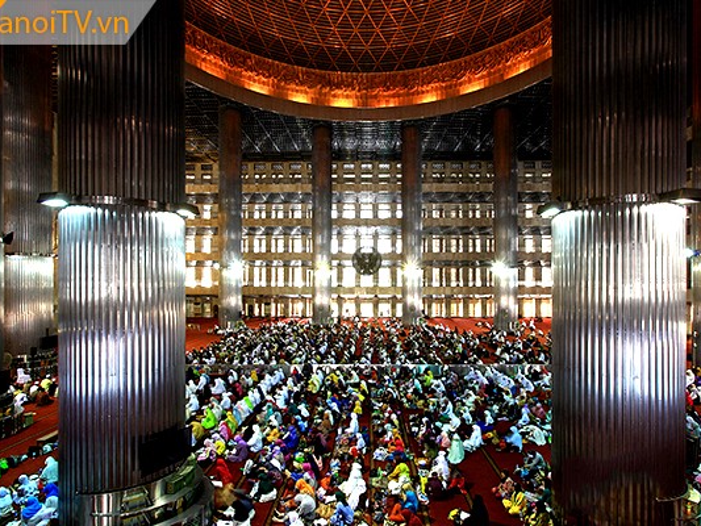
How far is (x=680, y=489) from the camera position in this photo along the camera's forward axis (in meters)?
5.18

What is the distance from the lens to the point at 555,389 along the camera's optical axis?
5.81 m

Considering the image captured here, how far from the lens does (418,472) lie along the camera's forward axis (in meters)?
7.41

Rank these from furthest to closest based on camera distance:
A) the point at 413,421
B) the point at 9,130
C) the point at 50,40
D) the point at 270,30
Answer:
the point at 270,30, the point at 9,130, the point at 413,421, the point at 50,40

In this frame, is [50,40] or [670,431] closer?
[670,431]

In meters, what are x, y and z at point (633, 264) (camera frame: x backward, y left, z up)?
(-5.15, -3.26, -0.02)

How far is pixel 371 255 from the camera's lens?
105 feet

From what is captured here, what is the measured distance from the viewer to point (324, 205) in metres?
29.2

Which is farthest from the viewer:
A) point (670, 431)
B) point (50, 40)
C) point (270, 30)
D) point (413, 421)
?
point (270, 30)

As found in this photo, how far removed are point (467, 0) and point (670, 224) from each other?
2205cm

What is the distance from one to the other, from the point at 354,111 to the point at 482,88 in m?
7.72

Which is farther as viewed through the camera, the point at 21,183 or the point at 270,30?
the point at 270,30

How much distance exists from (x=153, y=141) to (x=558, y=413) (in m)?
6.13

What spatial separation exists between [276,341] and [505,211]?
1542 centimetres

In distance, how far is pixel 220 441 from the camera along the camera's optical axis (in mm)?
8321

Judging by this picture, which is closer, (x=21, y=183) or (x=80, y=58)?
(x=80, y=58)

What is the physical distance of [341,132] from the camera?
102 ft

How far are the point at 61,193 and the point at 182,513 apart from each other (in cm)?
401

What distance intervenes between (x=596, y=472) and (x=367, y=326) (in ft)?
75.3

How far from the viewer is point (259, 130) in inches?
1220

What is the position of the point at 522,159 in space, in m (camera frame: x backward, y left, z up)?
(-35.84, -13.75, 8.24)

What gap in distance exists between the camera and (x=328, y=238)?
95.6ft

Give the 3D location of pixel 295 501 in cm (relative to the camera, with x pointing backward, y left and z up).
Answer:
(-600, 73, -316)
